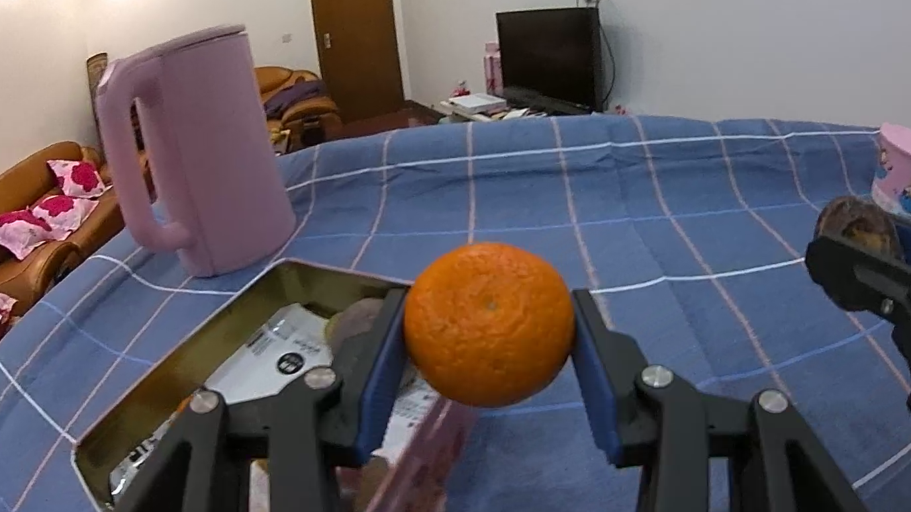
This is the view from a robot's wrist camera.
If a detector's box for the pink kettle at (192,86) landed squarely on the orange at (490,313), is the box displaced to the right or left of where it belongs?
Answer: Right.
Suppose a laser rangefinder on the camera measures both. Which reflection returns later, the pink kettle at (192,86) or the orange at (490,313)?
Answer: The pink kettle.
Which edge of the image, left or right, should be trimmed inward to remove the orange at (490,313) while keeping the pink kettle at (192,86)?
Answer: Right.
In a depth visualization where nearer surfaces are drawn brighter, which would appear brighter, the orange at (490,313) or the pink kettle at (192,86)?
Answer: The orange.
